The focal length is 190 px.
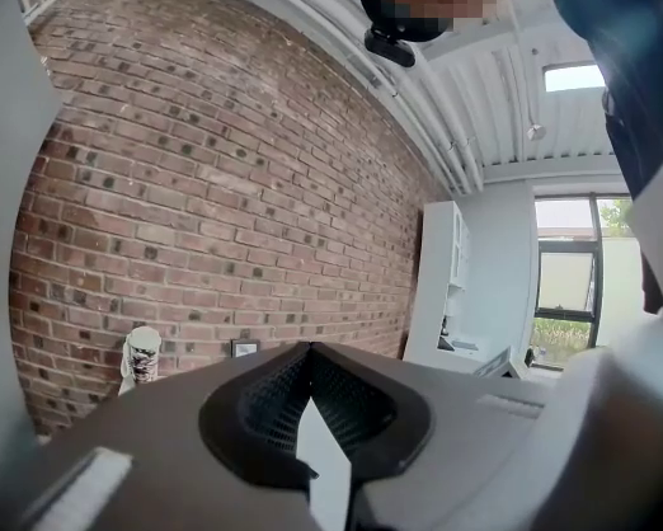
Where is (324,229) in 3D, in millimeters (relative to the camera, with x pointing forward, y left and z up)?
(850, 30, 163)

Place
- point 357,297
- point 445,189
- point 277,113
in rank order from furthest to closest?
point 445,189
point 357,297
point 277,113

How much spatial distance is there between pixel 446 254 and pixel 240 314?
140.1 centimetres

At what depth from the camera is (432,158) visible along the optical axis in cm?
173.4

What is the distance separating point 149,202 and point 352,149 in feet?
3.165

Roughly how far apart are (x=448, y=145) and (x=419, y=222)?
781 millimetres

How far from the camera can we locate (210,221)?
0.518m

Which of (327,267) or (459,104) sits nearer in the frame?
(327,267)

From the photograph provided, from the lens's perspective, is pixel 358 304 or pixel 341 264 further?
pixel 358 304

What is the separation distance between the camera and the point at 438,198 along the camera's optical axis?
6.532ft

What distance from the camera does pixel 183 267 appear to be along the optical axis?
475 millimetres

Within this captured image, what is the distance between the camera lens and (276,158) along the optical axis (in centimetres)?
65.1

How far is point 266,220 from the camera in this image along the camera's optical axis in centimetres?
65.2

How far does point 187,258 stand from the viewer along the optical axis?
1.579 feet

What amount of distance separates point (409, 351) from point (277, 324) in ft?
3.824

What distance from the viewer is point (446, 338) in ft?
5.352

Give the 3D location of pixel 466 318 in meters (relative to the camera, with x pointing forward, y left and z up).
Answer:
(2.096, -1.640, -0.646)

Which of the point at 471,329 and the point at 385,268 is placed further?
the point at 471,329

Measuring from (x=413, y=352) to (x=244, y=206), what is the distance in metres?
1.515

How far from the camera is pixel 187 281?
486 mm

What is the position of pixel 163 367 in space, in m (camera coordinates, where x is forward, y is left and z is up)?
(0.436, 0.518, -0.339)

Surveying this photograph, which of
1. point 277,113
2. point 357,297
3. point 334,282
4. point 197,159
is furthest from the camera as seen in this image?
point 357,297

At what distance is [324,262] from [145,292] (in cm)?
68.8
